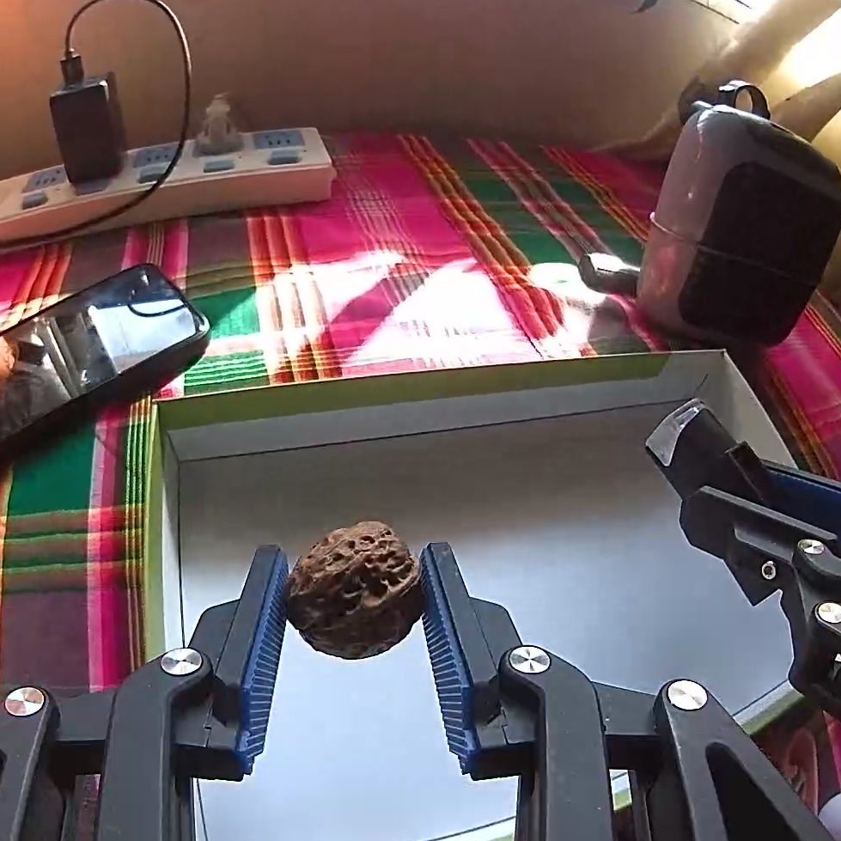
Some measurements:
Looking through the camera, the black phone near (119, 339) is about 22 centimeters away.
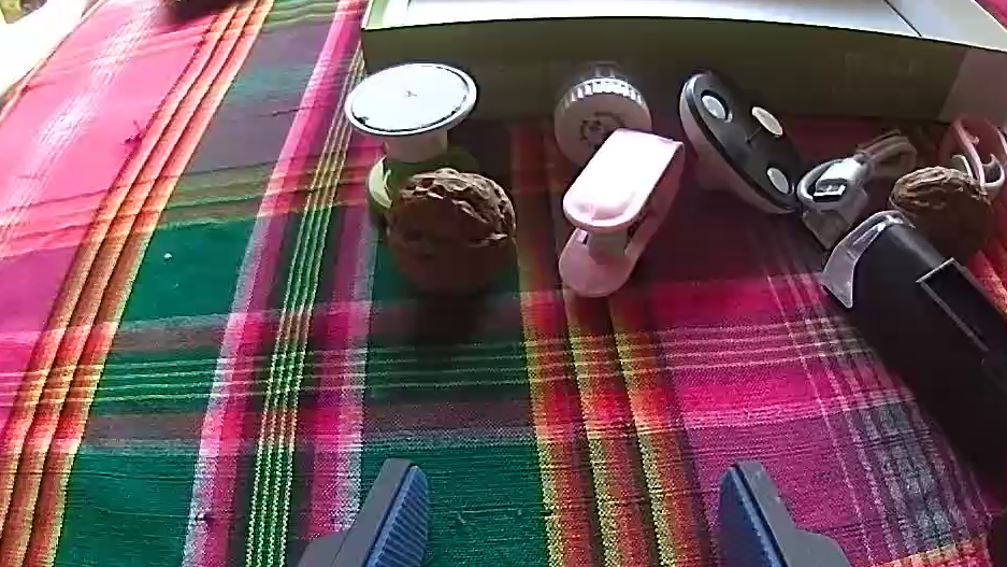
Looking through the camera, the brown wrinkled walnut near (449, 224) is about 14 centimeters away.
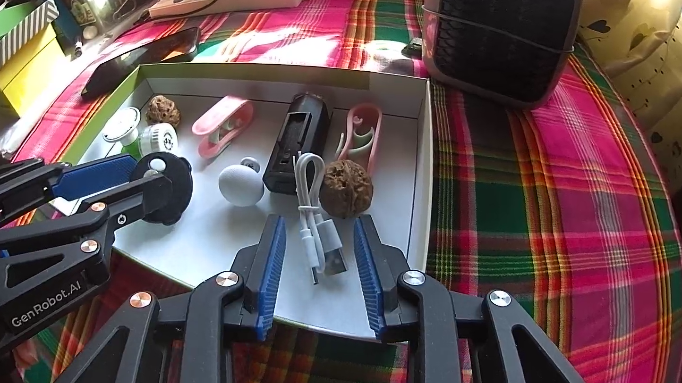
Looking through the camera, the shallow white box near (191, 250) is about 15 centimeters away.
